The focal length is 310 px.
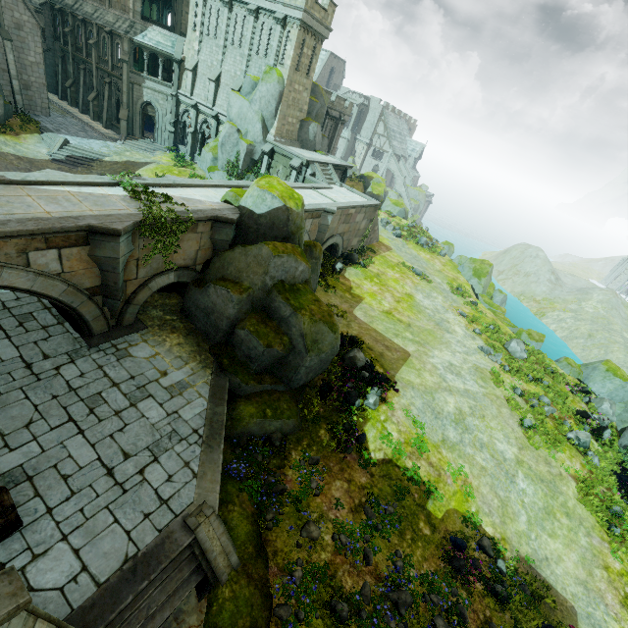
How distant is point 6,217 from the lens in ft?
30.6

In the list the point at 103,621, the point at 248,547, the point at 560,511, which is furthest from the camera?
the point at 560,511

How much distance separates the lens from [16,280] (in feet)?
30.7

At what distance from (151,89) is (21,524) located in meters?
39.3

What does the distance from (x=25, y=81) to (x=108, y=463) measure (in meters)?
40.5

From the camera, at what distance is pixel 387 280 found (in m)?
27.6

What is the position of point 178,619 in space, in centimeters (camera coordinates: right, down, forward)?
(-345, 776, 798)

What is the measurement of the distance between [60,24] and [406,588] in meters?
57.5

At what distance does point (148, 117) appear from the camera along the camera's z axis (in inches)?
1484

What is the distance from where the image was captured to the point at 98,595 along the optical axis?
7191 mm

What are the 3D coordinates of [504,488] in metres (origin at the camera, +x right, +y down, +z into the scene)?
(8.78, 8.01, 14.45)

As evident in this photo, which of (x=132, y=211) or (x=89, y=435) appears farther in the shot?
(x=132, y=211)

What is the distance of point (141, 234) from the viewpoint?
11.7 metres

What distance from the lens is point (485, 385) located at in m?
19.3

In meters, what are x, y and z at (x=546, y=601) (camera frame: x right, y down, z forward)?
(8.49, 10.54, 11.49)

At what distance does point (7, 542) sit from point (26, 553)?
1.79 ft

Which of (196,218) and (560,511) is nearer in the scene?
(196,218)

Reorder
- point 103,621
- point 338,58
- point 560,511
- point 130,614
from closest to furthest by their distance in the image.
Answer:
point 103,621
point 130,614
point 560,511
point 338,58

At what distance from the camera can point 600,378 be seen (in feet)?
74.8

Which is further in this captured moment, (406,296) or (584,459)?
(406,296)

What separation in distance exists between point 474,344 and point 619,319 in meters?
49.7

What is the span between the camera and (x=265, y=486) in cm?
1131

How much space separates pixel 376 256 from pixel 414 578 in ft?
84.5
